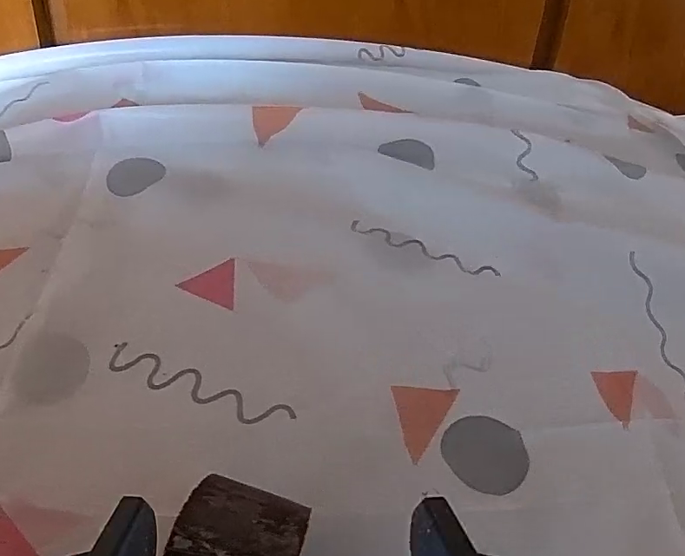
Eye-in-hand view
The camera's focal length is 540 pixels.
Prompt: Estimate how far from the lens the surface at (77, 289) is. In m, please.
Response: 0.196

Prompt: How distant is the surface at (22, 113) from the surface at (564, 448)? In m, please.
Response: 0.362

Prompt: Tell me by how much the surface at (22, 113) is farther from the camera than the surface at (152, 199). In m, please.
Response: 0.061

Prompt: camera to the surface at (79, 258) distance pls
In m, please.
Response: 0.209

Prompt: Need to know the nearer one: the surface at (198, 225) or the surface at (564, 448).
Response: surface at (564, 448)

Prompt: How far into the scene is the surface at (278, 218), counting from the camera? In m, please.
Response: 0.240

